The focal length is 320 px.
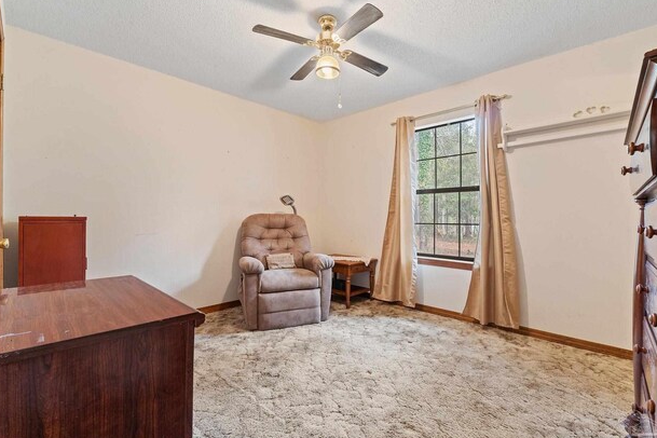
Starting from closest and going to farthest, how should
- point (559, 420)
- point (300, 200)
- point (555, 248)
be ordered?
point (559, 420) → point (555, 248) → point (300, 200)

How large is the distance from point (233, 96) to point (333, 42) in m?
1.88

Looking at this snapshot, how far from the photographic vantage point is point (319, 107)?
4.00 meters

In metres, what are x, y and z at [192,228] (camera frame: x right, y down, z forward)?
(-1.43, 0.10, 3.38)

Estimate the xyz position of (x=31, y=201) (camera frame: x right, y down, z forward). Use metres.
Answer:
(-2.29, -0.14, 2.49)

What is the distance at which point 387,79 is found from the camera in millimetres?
3176

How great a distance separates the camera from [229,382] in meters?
2.02

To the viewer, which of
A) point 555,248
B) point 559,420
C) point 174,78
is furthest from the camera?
point 174,78

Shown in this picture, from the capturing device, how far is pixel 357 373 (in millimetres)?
2131

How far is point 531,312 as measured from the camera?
2.82m

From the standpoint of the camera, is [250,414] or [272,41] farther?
[272,41]

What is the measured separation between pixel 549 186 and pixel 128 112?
3.83 metres

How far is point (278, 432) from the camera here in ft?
5.11

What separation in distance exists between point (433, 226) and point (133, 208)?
3082mm

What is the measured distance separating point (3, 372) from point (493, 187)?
3199 millimetres

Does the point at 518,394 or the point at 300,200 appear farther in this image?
the point at 300,200

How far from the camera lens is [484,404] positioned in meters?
1.78

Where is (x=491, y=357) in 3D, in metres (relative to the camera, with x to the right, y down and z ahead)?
(1.21, 1.03, 2.36)

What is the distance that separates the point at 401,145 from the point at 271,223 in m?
1.75

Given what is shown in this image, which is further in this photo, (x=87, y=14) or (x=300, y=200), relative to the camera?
(x=300, y=200)

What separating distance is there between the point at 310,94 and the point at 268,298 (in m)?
2.25

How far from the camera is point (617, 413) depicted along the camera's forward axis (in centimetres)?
167

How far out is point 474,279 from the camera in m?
3.07
